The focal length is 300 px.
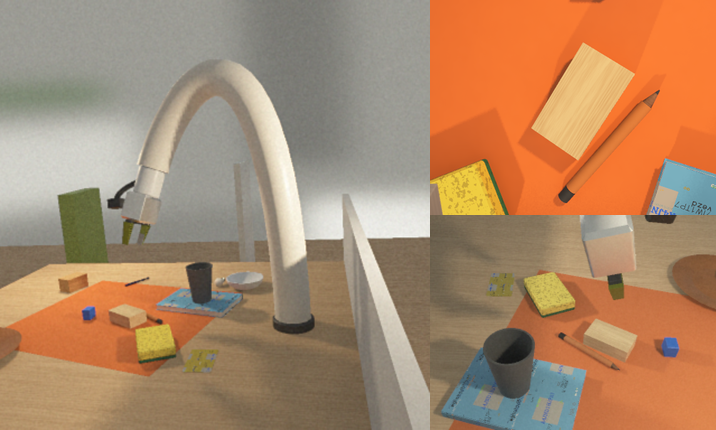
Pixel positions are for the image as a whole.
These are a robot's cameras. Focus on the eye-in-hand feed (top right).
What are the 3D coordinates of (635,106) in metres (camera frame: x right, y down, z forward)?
(0.054, -0.001, 0.259)

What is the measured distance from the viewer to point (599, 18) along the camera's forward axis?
0.260m

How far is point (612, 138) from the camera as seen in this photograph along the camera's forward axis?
255mm

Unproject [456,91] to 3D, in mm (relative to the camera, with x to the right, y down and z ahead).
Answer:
(-117, -16, 291)

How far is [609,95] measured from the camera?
9.30 inches

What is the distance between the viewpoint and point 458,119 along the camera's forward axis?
29.3 centimetres

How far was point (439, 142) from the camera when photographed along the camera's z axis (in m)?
0.299

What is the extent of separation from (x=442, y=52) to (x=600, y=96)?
169mm

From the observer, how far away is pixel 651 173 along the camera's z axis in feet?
0.854

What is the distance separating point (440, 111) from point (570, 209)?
163 millimetres

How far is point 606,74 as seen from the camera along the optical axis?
23.6 centimetres

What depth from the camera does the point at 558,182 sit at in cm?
27.7

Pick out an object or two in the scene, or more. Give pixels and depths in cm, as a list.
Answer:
- sponge (468,210): 27.0 cm
- marker (607,147): 25.5 cm
